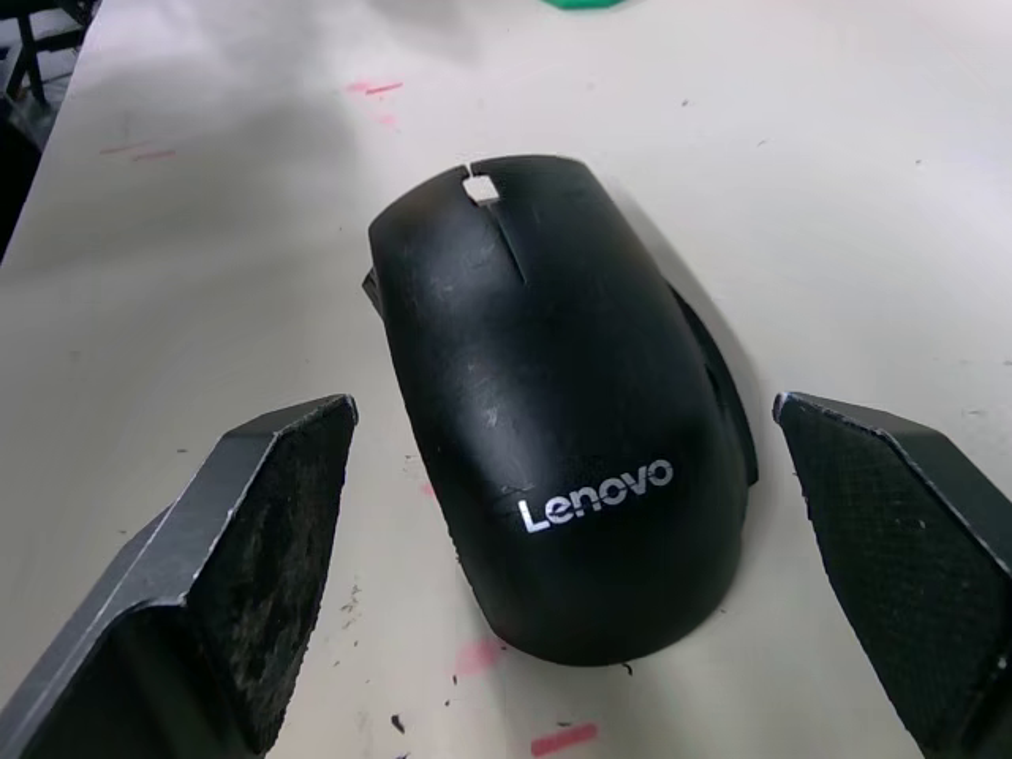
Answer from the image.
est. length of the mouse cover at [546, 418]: 12.0 centimeters
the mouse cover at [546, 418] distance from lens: 11.5 centimeters
